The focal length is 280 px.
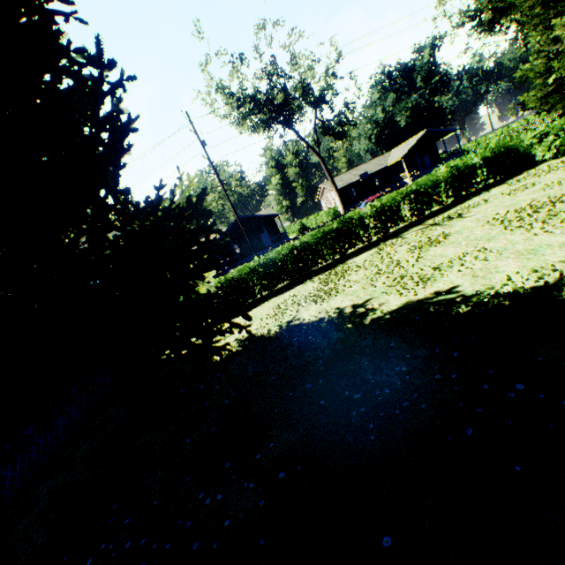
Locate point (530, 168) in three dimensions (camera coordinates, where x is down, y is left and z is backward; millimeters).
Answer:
(-6513, -14107, -16094)

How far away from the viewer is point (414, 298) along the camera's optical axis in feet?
24.1

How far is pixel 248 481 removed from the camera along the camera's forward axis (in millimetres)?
4199

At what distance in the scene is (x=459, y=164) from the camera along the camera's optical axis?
1667cm

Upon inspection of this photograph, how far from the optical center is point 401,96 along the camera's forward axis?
6050cm

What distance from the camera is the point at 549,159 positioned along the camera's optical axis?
1552cm

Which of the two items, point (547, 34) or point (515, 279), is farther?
point (547, 34)

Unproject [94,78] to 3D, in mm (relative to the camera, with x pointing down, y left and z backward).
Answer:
(-4733, 4345, -6543)

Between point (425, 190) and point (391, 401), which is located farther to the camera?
point (425, 190)

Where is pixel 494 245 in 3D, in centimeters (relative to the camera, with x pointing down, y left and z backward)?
(-106, -615, -819)

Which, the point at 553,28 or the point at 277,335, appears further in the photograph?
the point at 553,28

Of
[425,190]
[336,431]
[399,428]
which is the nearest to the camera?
[399,428]

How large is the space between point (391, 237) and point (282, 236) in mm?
29622

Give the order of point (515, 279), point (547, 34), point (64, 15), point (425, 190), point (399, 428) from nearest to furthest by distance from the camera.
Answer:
point (399, 428) < point (515, 279) < point (64, 15) < point (425, 190) < point (547, 34)

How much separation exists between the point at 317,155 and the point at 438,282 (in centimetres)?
3065

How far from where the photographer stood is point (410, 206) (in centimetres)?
1612

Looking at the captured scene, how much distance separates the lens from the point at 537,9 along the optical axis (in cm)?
1708

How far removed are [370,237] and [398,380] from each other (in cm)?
1229

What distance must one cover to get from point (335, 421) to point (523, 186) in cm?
1479

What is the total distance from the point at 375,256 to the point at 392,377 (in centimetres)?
905

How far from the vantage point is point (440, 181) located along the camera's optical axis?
16.2 meters

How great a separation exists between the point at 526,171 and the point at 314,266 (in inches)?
504

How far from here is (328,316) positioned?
8.70m
